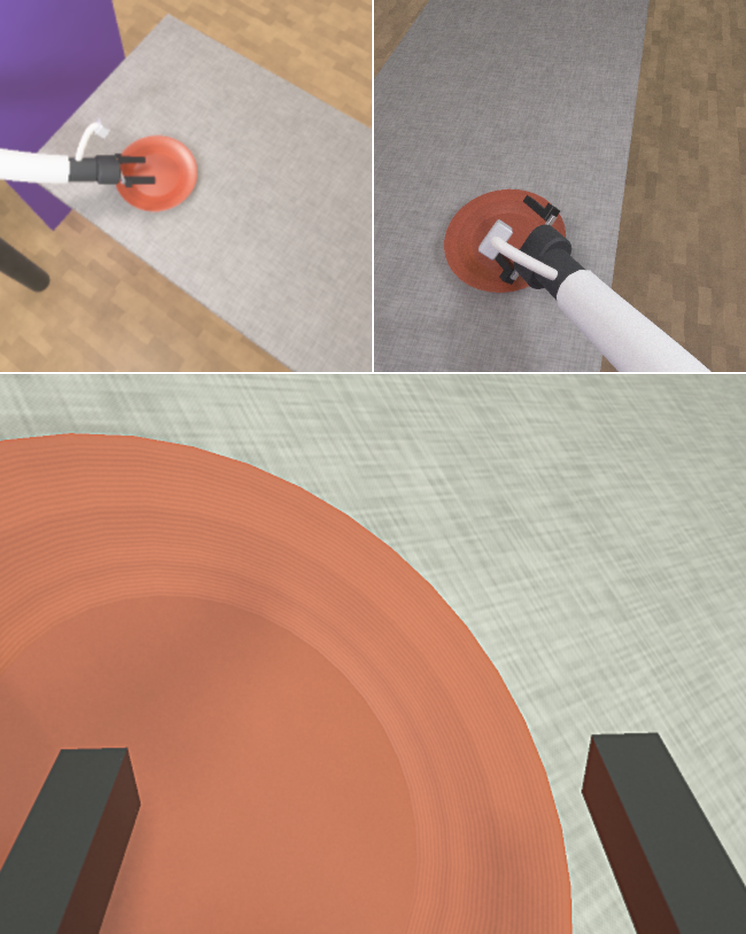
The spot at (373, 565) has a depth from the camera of 23.2 cm.
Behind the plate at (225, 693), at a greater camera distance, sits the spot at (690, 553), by 20.9 cm.
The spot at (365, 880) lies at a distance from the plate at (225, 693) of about 5.9 cm.
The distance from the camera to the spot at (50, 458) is 18.4 cm.
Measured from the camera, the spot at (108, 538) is 18.9 cm away.
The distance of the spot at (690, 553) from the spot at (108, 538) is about 31.7 cm.
